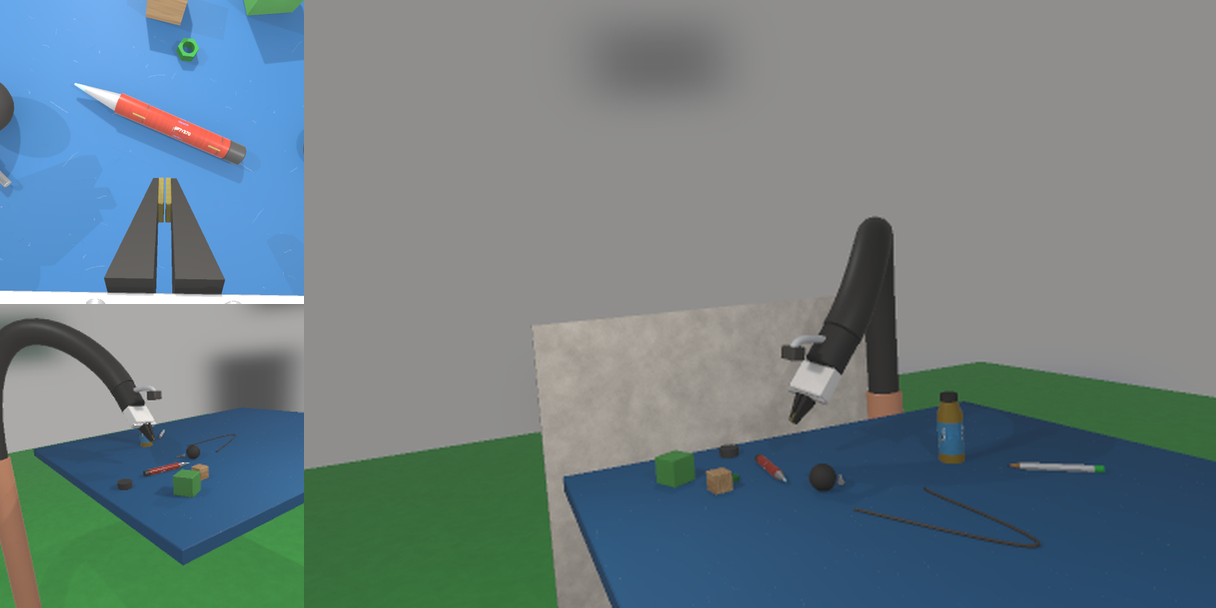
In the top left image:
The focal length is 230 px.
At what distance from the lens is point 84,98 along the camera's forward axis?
19.3 cm

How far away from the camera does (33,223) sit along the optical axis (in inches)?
7.06

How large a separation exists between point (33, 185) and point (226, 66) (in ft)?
0.621

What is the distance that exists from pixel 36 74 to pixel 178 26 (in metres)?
0.128

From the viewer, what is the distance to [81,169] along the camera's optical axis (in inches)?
7.34

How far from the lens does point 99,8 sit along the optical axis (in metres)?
0.203

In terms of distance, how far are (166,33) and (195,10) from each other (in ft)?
0.118

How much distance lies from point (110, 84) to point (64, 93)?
0.038 metres

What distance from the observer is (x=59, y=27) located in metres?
0.198

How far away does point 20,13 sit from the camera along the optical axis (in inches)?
7.74

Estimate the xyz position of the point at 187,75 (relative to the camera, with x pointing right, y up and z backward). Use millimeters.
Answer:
(31, 67, -203)

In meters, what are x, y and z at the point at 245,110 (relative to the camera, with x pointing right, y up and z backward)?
(0.083, 0.036, -0.204)

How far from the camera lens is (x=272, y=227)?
0.636 ft

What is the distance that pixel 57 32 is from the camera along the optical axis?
0.647 ft

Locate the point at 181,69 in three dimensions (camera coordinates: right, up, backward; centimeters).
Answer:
(2.6, 7.2, -20.3)

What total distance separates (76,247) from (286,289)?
0.572 feet

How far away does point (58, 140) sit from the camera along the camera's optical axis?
0.188 meters
